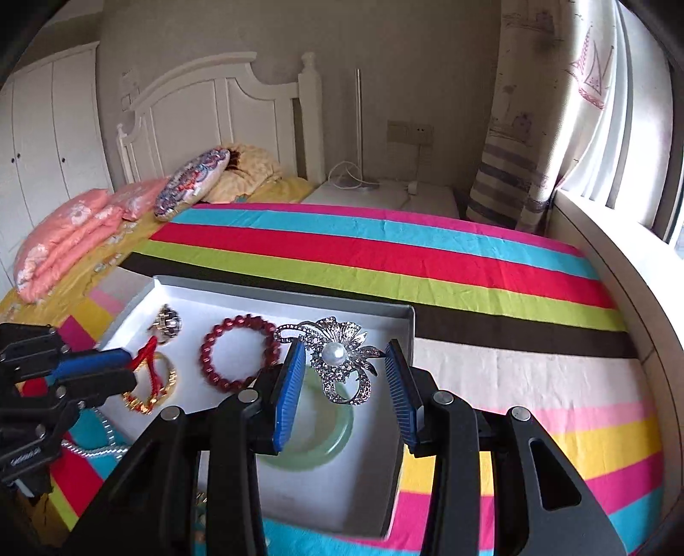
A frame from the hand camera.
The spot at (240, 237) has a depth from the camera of 0.384 meters.
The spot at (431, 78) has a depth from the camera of 0.717 meters.
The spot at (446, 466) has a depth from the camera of 0.051 meters.
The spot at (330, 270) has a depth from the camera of 0.310 meters.
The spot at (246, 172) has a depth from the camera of 0.940 meters.
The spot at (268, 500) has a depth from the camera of 0.122 meters.
